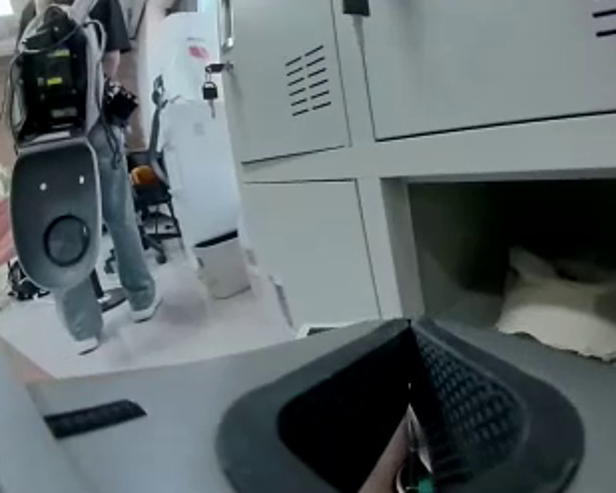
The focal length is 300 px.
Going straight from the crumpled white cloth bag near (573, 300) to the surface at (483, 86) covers 23.9 centimetres.
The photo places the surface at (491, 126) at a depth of 14.8 centimetres.
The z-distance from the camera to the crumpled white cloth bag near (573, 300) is 22.8 centimetres.
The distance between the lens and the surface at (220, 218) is 142.3 centimetres.
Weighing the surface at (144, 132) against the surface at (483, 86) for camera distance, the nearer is the surface at (483, 86).
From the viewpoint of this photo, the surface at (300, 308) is 45.1 centimetres away.
